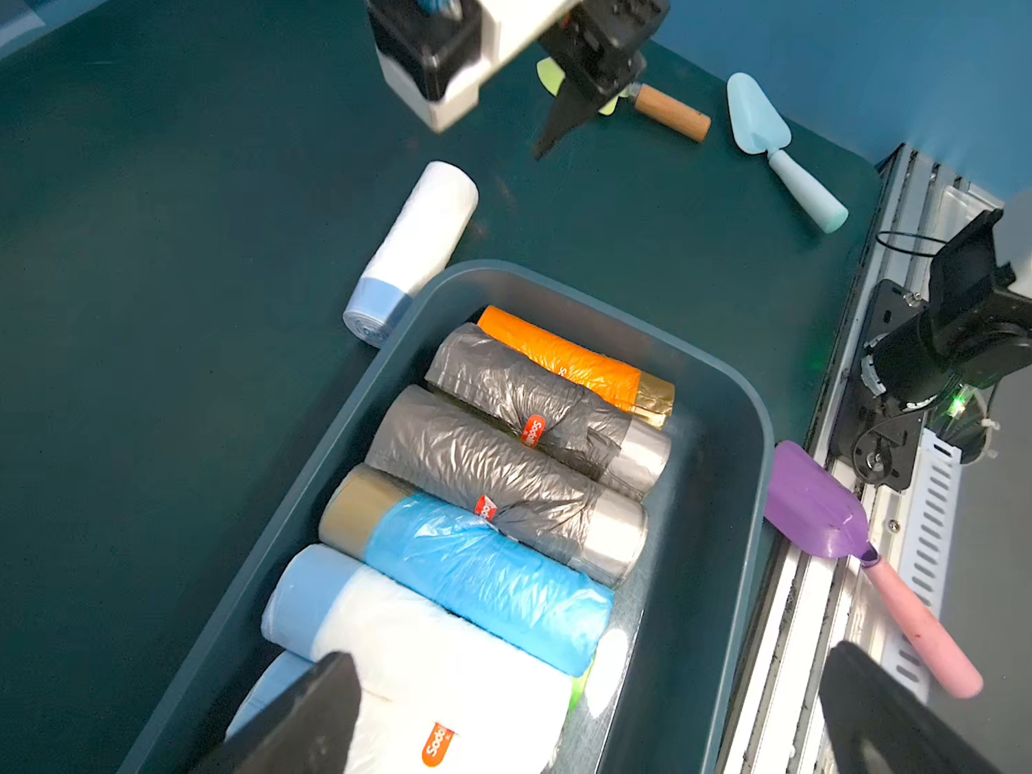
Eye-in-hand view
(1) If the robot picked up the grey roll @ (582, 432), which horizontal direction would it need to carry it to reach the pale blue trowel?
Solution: right
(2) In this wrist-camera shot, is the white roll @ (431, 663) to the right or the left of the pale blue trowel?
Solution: left
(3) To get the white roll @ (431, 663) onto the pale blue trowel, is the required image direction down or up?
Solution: up
